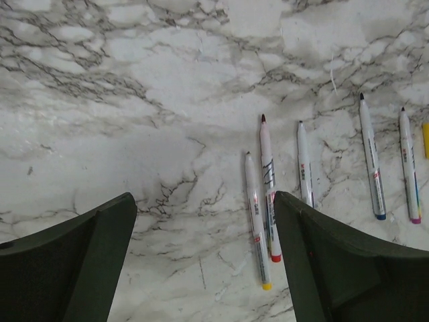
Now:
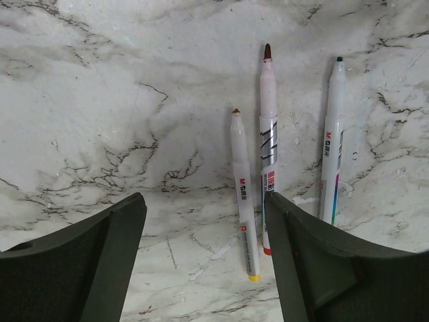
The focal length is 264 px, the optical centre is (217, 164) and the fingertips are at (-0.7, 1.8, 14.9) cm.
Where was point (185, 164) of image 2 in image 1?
[215, 192]
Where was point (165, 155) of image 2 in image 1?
[202, 186]
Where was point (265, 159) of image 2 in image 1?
[267, 184]
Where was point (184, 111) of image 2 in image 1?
[215, 155]
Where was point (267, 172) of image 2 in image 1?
[270, 192]
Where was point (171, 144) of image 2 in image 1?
[206, 178]
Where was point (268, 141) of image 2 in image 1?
[268, 172]
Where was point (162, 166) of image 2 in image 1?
[199, 195]
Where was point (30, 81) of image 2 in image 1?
[118, 138]
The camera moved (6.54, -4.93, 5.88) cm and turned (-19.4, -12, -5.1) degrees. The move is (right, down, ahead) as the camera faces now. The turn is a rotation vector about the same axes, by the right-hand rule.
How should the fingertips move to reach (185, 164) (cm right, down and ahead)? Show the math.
Same point in image 1: (215, 192)
Lens distortion: small
Without the rotation = (215, 192) rotated by (19.4, 12, 5.1) degrees = (274, 103)
Shift in x = 274 - 185 = 89 px
Pixels from centre = 274 - 217 = 57 px
Depth = (focal length * move right - pixels from centre * move ahead) / shift = (264 * 6.54 - 57 * 5.88) / 89 = (1726.56 - 335.16) / 89 = 1391.4 / 89 = 15.6 cm
Right of the camera = (x - centre x) * depth / focal length = (185 - 217) * 15.6 / 264 = -1.9 cm
Down from the camera = (y - centre y) * depth / focal length = (164 - 164) * 15.6 / 264 = 0.0 cm
Offset = (right, down, depth) - fingertips = (-1.9, 0.0, 15.6) - (-0.7, 1.8, 14.9) = (-1.2, -1.8, 0.7) cm
If I closed now, would that point be between the fingertips? no
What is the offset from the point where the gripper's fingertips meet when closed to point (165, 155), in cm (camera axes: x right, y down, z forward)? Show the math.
Same point in image 1: (202, 186)
Lens distortion: small
Without the rotation = (202, 186) rotated by (19.4, 12, 5.1) degrees = (261, 96)
Shift in x = 261 - 165 = 96 px
Pixels from centre = 261 - 217 = 44 px
Depth = (focal length * move right - pixels from centre * move ahead) / shift = (264 * 6.54 - 44 * 5.88) / 96 = (1726.56 - 258.72) / 96 = 1467.84 / 96 = 15.3 cm
Right of the camera = (x - centre x) * depth / focal length = (165 - 217) * 15.3 / 264 = -3.0 cm
Down from the camera = (y - centre y) * depth / focal length = (155 - 164) * 15.3 / 264 = -0.5 cm
Offset = (right, down, depth) - fingertips = (-3.0, -0.5, 15.3) - (-0.7, 1.8, 14.9) = (-2.3, -2.3, 0.4) cm
If I closed now, would that point be between the fingertips? no
